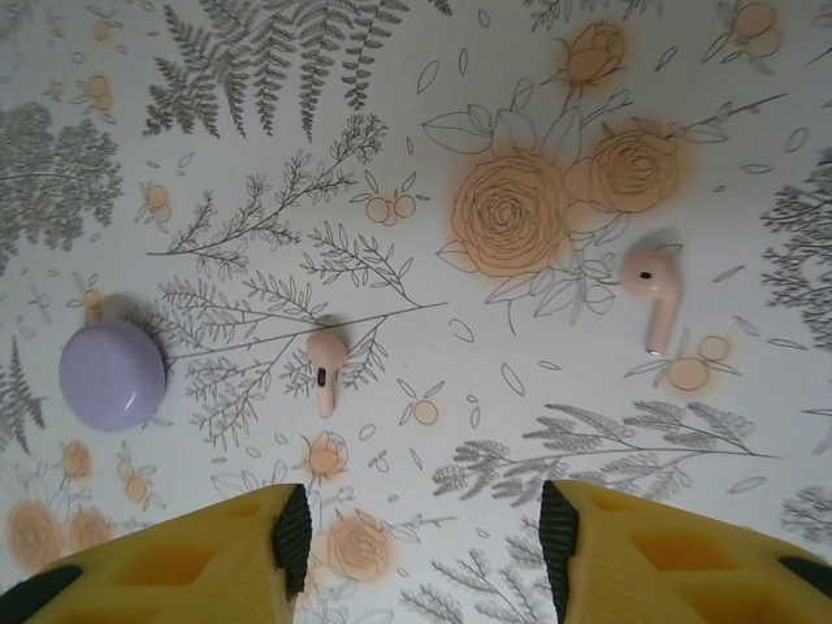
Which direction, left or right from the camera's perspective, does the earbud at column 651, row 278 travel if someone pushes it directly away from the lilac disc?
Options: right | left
right
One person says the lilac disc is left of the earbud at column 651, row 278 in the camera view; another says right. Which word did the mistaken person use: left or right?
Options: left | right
right
